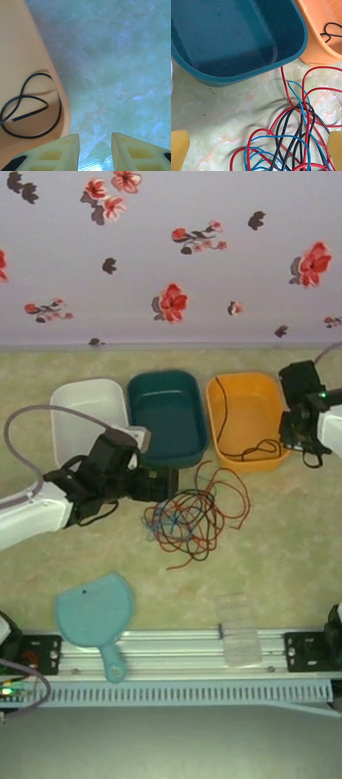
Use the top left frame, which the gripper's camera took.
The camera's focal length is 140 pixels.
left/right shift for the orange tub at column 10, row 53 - Left by 11cm
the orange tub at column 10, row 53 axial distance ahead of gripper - 12cm
